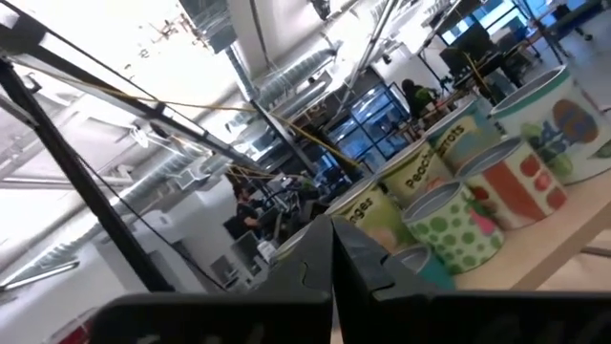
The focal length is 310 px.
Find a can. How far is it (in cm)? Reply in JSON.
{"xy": [451, 224], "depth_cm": 24.0}
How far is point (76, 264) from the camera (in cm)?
470.8
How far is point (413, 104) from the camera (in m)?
4.916
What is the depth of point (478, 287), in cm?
21.9
